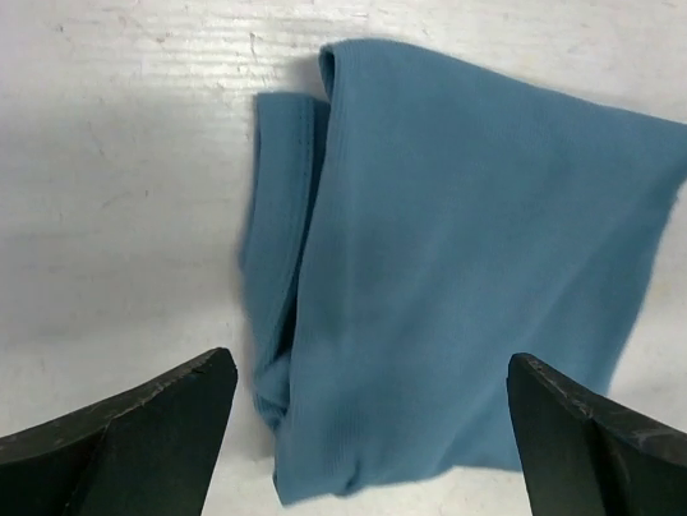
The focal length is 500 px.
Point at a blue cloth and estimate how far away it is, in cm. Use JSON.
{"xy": [453, 219], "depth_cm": 19.5}
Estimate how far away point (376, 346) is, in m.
0.20
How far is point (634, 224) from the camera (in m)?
0.24
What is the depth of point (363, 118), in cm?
16.8
